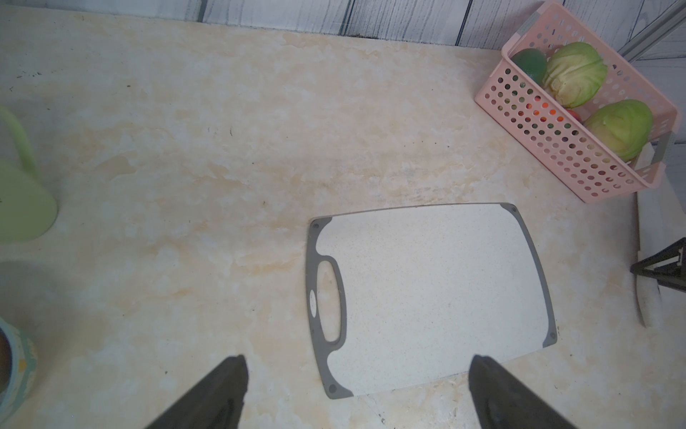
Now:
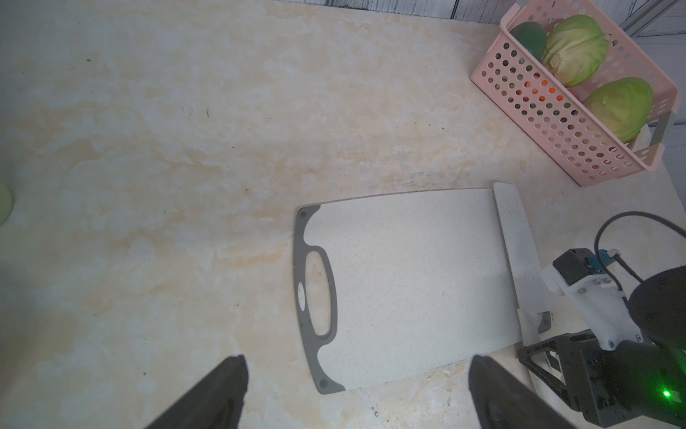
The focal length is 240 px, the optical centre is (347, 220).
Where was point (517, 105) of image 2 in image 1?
[519, 125]
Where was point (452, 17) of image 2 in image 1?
[457, 44]
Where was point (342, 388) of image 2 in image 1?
[350, 394]
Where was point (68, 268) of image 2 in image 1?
[103, 271]
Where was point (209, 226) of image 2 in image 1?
[229, 235]
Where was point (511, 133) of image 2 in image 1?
[514, 151]
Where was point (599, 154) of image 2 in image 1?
[601, 172]
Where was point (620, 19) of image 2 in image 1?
[619, 44]
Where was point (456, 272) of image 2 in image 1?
[462, 284]
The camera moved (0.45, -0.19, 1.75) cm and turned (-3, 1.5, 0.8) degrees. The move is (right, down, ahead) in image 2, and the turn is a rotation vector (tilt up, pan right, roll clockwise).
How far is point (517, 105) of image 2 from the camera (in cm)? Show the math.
Match in image 1: (519, 125)
Lens distortion: small
Without the rotation = (519, 125) rotated by (3, -1.5, -0.8) degrees = (512, 110)
Disparity in x = 512 - 517 = -5 px, too small to triangulate
Depth by eye ≈ 38.5 cm
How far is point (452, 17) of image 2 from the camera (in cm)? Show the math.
Match in image 1: (457, 44)
Lens distortion: small, but non-square pixels can throw off triangulation
Depth by eye ≈ 45.1 cm
